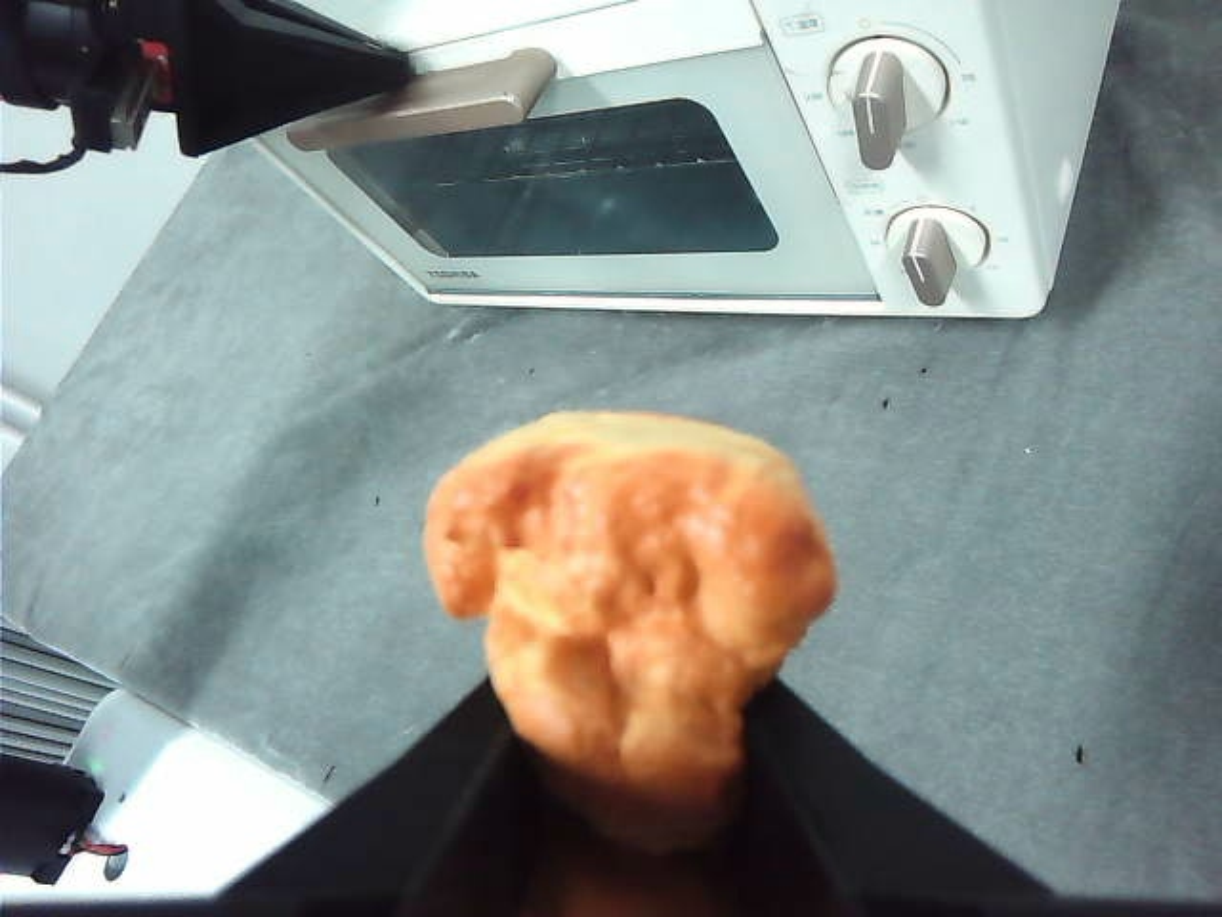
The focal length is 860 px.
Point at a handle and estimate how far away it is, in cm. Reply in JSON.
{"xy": [430, 100], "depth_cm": 32.8}
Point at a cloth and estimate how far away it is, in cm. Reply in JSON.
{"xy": [993, 497], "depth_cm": 34.8}
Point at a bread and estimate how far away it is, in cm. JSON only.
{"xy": [631, 595], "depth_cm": 8.7}
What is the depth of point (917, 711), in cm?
32.5
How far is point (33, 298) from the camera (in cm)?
138.3
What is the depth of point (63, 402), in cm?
79.7
